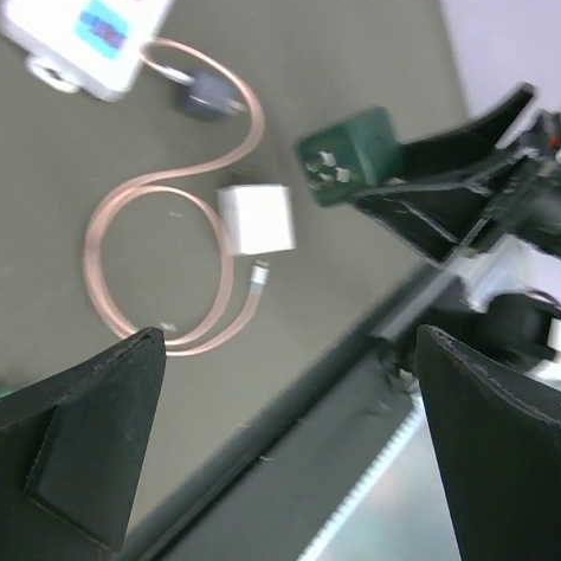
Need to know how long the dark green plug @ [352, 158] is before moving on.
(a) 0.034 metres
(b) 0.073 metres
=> b
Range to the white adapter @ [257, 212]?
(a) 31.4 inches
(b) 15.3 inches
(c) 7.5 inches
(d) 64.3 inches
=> b
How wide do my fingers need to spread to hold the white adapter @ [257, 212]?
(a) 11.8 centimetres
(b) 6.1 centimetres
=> b
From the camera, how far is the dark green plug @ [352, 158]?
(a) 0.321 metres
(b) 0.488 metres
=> a
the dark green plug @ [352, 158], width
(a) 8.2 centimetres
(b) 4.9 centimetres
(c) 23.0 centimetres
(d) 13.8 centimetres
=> b
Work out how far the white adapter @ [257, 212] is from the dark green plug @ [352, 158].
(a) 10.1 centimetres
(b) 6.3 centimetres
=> a
